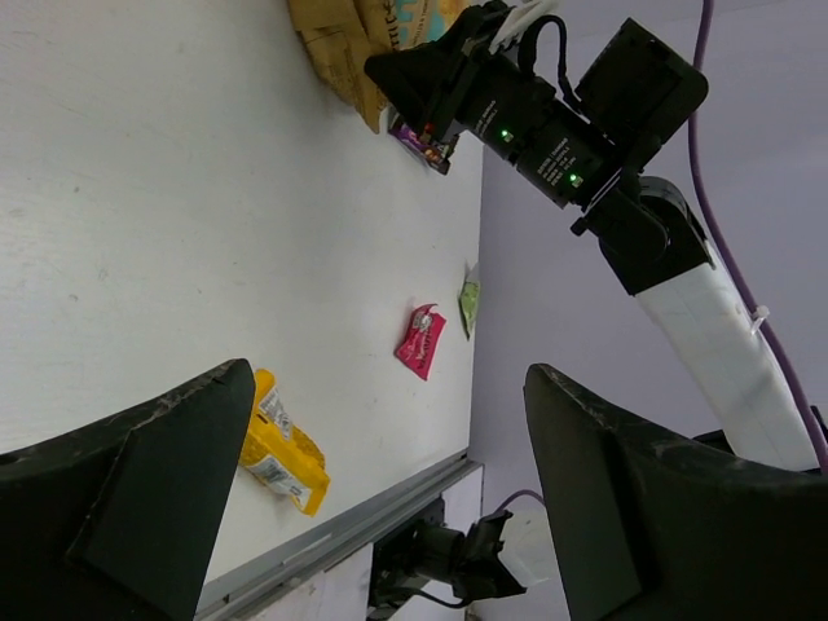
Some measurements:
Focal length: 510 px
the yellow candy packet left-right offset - left: 3.4 in
